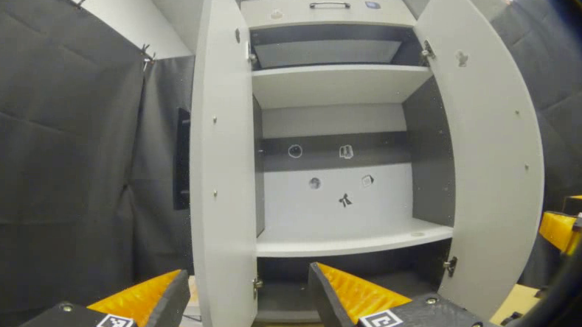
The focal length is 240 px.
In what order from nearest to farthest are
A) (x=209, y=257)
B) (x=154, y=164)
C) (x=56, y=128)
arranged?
(x=209, y=257) < (x=56, y=128) < (x=154, y=164)

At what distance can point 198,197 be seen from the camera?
0.244 metres

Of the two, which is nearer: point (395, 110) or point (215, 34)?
point (215, 34)

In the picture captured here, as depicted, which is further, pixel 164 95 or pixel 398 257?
pixel 164 95

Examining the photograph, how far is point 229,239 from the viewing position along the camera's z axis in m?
0.328

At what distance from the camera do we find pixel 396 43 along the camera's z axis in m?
0.668

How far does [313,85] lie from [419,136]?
38.0 cm

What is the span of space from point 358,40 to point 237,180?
2.173ft

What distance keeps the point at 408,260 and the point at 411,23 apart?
84.9cm

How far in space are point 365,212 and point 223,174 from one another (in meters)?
0.525

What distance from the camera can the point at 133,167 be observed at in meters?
0.889

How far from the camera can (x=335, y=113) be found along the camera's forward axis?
0.769 m

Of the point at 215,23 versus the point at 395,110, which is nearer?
the point at 215,23

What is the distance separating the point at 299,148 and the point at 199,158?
20.93 inches

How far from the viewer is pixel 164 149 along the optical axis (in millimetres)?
913

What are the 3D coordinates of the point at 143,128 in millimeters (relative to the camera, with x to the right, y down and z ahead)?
(-677, -184, 926)

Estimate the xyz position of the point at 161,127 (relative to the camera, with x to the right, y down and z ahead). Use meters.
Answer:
(-0.580, -0.187, 0.934)

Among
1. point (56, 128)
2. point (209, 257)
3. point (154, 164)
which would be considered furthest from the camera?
point (154, 164)

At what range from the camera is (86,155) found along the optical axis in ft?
2.329

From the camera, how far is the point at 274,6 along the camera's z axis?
62.6 cm

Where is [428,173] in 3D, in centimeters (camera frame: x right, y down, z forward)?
(41.1, 3.7, 61.1)

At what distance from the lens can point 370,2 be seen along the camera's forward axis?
600 millimetres

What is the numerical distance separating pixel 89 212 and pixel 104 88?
680mm
